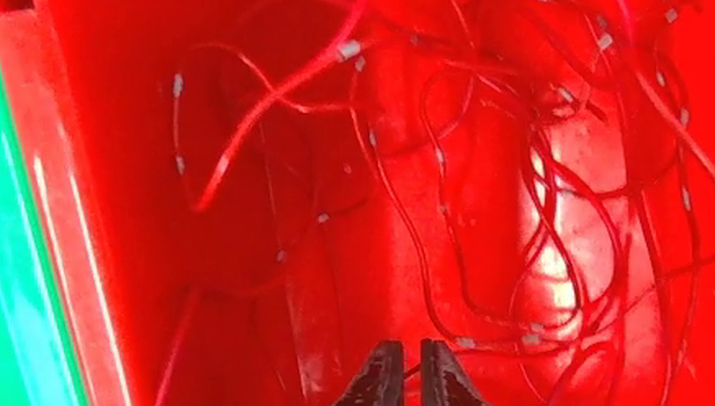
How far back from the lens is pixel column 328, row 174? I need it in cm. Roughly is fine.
17 centimeters
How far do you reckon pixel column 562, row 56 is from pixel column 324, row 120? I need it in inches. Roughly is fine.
2 inches
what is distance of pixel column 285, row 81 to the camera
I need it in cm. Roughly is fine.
17 centimeters
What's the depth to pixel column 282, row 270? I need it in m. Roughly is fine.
0.18 meters
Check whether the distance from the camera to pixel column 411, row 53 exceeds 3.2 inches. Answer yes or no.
yes
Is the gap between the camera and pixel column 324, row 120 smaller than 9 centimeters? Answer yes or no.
no
